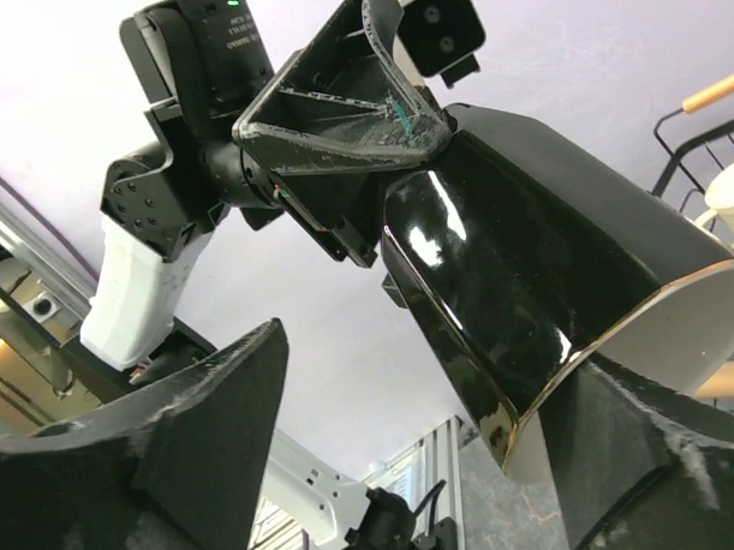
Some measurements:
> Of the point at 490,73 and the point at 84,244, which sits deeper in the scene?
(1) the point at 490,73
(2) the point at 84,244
2
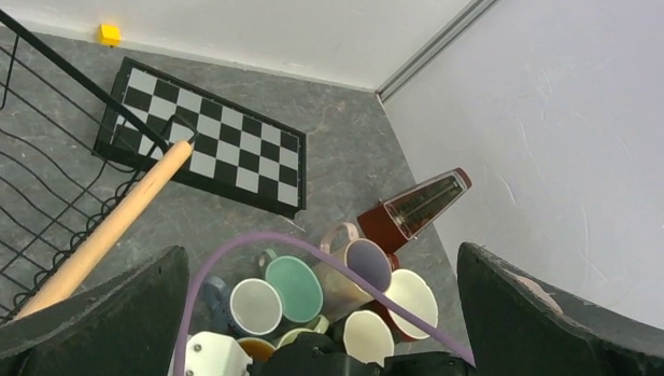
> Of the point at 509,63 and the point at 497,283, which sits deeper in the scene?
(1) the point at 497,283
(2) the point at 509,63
2
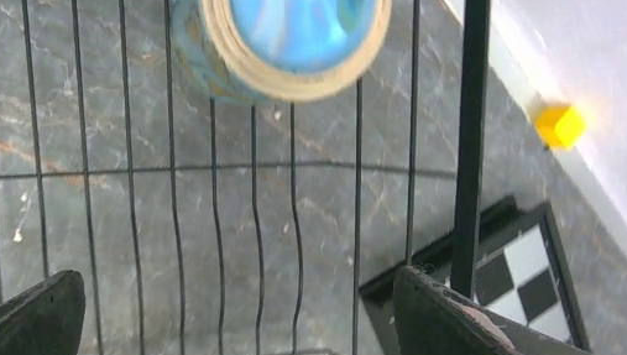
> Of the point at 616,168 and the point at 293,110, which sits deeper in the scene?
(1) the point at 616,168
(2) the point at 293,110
1
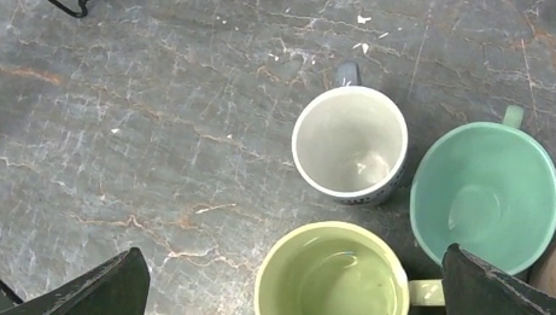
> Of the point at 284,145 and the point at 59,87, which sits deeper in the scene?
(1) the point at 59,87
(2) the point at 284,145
1
